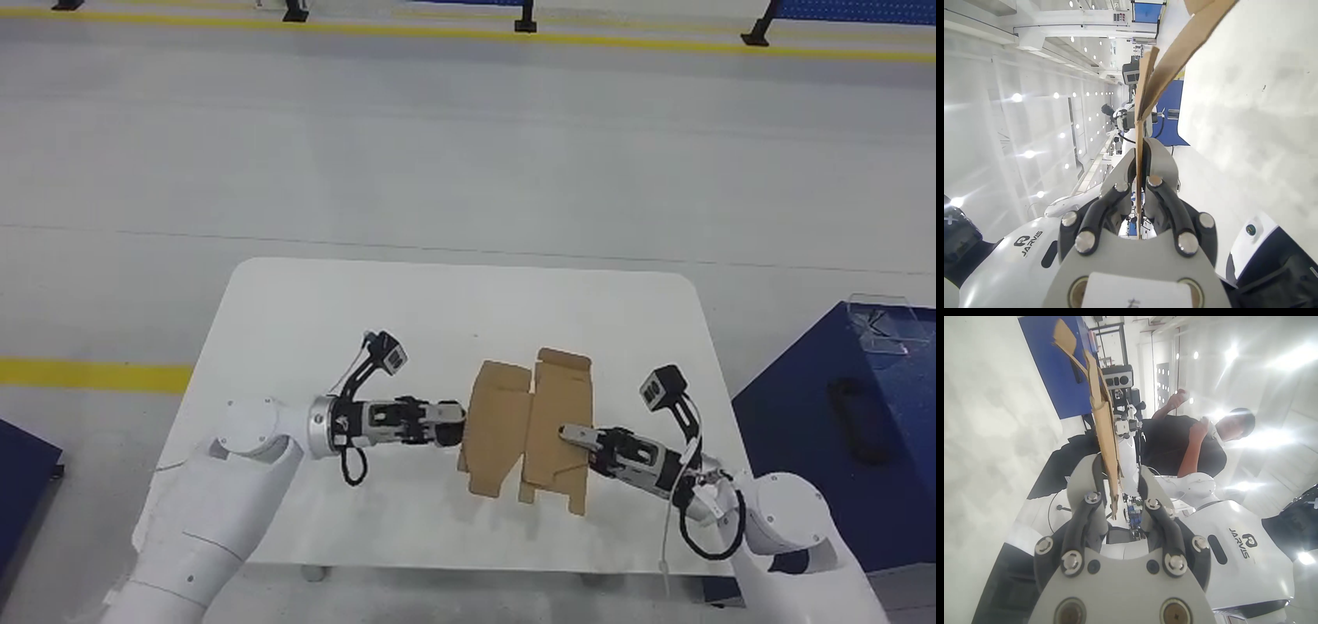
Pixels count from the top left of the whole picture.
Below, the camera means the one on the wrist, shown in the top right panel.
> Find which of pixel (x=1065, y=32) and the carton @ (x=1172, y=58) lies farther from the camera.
pixel (x=1065, y=32)
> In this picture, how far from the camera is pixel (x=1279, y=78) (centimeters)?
around 22.4 centimeters
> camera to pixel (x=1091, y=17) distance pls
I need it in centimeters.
around 409.8 centimeters
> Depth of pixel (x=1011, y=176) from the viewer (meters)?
around 3.565 meters
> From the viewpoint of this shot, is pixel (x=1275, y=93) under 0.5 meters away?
yes
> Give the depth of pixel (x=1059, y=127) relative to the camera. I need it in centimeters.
around 528.9 centimeters
